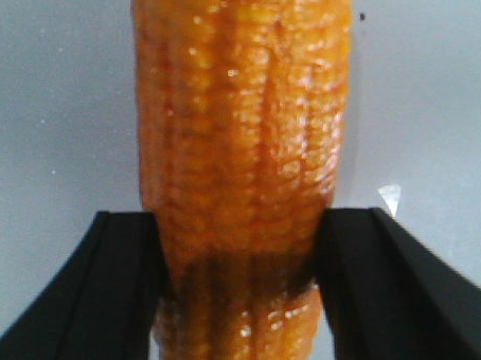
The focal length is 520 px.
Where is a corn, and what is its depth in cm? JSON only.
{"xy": [245, 78], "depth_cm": 8.8}
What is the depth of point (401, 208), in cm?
14.3
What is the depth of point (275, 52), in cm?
8.8
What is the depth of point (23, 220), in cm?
14.5
